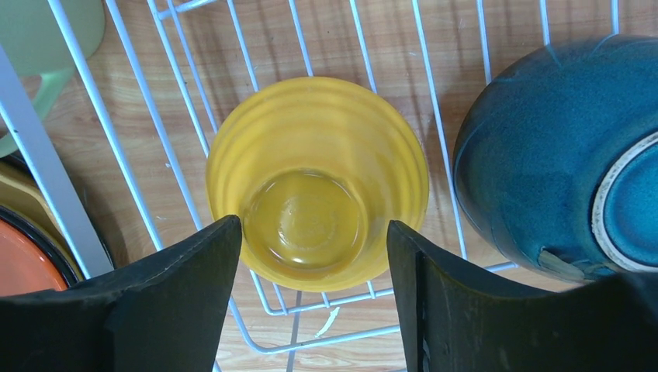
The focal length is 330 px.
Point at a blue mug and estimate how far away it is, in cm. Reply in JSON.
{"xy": [555, 156], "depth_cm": 13.0}
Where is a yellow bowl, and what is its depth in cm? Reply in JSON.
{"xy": [316, 170], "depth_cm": 13.7}
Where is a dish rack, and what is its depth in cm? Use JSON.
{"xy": [19, 115], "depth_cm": 10.2}
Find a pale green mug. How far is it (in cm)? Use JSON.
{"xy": [32, 43], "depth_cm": 15.8}
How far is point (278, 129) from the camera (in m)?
0.140
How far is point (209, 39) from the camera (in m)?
0.200
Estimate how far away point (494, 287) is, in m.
0.071
